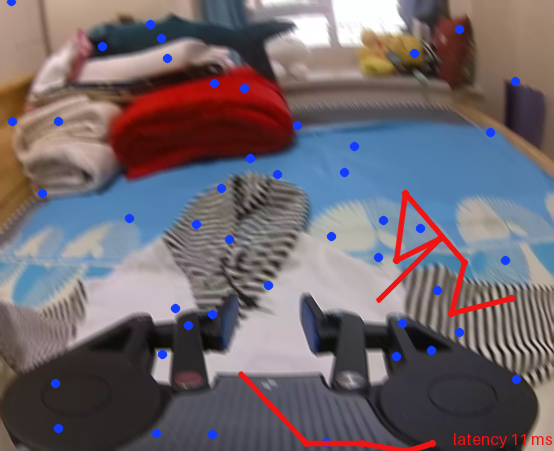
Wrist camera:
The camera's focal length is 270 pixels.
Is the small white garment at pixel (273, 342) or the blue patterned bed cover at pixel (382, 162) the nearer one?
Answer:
small white garment
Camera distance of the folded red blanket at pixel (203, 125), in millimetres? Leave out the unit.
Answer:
715
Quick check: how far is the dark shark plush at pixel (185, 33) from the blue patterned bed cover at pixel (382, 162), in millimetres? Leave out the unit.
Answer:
765
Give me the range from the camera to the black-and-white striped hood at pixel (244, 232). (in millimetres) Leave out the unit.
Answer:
477
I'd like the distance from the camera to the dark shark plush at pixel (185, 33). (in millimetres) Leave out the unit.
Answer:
728
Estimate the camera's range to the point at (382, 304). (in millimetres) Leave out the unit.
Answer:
320
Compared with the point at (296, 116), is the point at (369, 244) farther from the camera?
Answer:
nope
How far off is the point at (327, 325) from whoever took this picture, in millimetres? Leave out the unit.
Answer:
94
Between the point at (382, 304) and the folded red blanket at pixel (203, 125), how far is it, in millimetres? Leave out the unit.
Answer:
644
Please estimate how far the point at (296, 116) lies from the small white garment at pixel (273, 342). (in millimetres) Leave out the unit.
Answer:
944
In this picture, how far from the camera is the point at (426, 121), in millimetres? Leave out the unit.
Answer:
877
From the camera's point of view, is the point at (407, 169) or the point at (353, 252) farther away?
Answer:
point at (407, 169)
